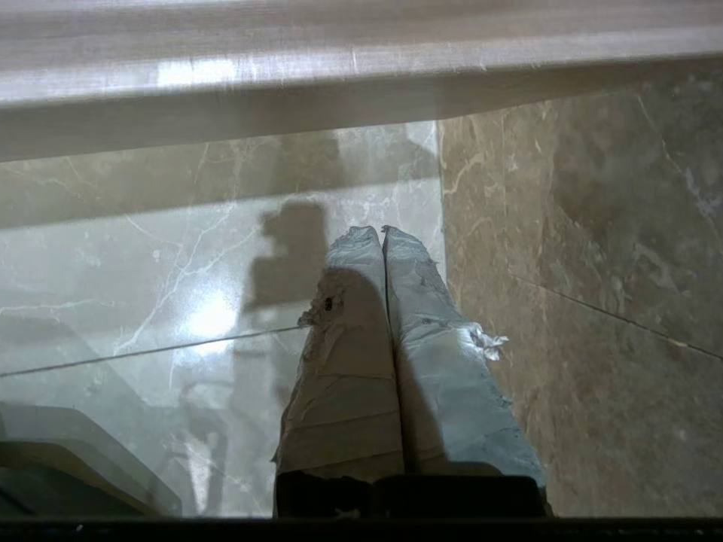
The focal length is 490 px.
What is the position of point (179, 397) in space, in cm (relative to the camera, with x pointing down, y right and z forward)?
(14.9, -21.3, 55.8)

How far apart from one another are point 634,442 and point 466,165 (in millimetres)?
305

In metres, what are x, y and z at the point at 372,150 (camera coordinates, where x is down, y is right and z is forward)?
(-0.137, 0.013, 0.555)

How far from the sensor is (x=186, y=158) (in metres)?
0.503

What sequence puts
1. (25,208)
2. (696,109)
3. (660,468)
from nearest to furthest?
(696,109)
(660,468)
(25,208)

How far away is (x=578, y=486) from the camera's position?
416 millimetres

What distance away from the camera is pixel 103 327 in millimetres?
517

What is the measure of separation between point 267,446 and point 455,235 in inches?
13.70

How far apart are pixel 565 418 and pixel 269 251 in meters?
0.340

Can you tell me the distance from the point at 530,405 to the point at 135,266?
43.1 cm

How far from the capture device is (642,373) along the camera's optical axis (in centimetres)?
33.1

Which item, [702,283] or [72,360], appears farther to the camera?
[72,360]

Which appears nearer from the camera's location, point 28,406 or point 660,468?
point 660,468

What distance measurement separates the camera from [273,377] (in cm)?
58.2

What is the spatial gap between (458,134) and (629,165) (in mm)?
243

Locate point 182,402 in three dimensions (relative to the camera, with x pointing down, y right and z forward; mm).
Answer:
(155, -211, 560)

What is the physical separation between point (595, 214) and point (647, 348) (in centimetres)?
9.8

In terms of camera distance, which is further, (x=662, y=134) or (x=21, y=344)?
(x=21, y=344)

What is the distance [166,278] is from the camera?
52.3 centimetres

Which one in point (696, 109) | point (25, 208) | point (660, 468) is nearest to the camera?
point (696, 109)

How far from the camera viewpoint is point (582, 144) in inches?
13.86

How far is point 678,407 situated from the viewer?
308 mm

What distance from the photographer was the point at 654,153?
0.295m
